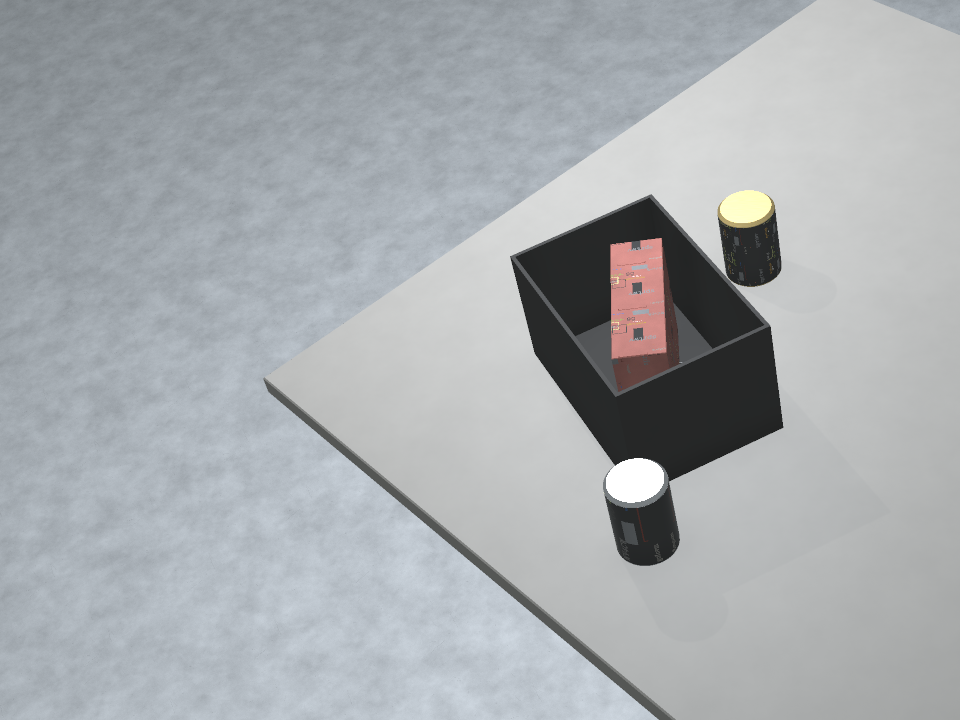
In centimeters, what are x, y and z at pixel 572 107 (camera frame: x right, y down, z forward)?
(21.7, -59.3, 412.4)

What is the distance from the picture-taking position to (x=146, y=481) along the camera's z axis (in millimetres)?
3502

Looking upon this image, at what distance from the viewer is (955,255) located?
2284 mm

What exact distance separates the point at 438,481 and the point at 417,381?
18.8 centimetres

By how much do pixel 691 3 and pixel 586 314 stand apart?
87.70 inches

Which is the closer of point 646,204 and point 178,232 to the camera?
point 646,204

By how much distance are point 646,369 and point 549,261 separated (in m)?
0.25

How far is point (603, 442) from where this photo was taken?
2.15 m

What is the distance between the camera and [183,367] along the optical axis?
3.73m

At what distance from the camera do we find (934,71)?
2.58 metres

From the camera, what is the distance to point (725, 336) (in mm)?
2175

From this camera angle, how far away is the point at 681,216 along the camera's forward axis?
2455 millimetres

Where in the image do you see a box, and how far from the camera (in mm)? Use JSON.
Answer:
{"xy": [641, 313], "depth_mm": 2082}

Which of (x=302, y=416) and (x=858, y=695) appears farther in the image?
(x=302, y=416)

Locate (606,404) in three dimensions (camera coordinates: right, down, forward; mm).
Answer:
(147, 52, 2042)

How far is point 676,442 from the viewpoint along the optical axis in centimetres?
206.8

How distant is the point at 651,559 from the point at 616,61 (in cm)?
241.6

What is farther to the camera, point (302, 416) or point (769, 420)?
point (302, 416)
